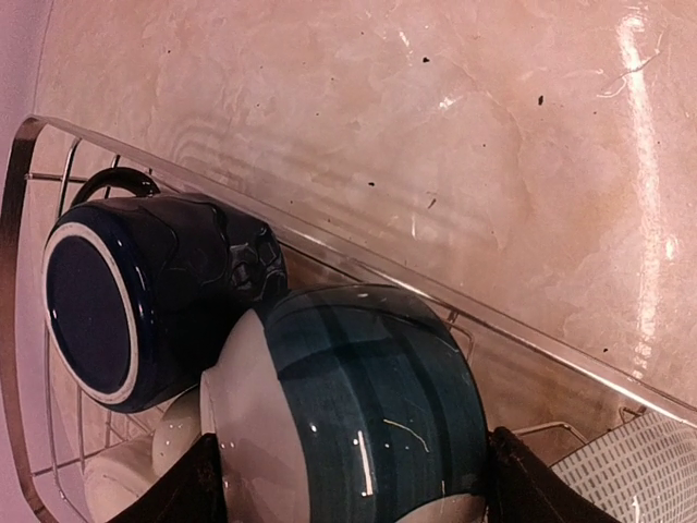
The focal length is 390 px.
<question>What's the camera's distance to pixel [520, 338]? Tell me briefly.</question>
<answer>In camera coordinates, pixel [520, 338] has a depth of 7.1 inches.</answer>
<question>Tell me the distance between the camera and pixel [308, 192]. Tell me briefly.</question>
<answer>Looking through the camera, pixel [308, 192] is about 8.1 inches away.</answer>
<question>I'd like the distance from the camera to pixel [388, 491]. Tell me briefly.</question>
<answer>Judging by eye, pixel [388, 491] is 2.8 inches from the camera.</answer>
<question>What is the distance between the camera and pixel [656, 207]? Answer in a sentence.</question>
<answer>From the viewpoint of this photo, pixel [656, 207] is 5.9 inches away.</answer>
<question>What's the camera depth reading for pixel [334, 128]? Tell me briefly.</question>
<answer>Along the camera's viewing axis, pixel [334, 128] is 7.8 inches out.</answer>
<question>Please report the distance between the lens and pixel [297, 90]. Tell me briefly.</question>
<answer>Pixel [297, 90] appears at a camera distance of 8.0 inches.</answer>
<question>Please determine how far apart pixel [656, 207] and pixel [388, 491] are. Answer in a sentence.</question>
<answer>Measured point to point, pixel [656, 207] and pixel [388, 491] are 7.2 inches apart.</answer>
